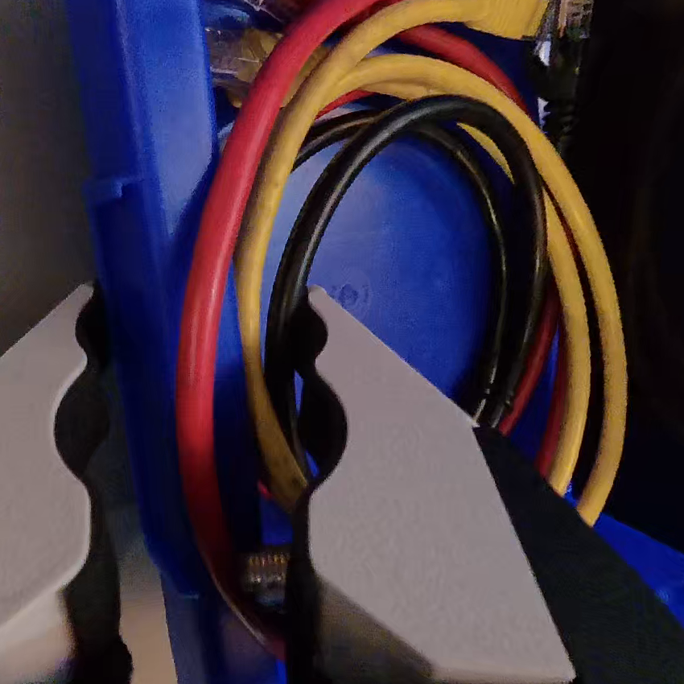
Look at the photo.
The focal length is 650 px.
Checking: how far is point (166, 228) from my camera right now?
about 0.101 m
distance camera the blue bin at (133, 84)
about 0.095 m
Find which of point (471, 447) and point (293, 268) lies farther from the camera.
point (293, 268)
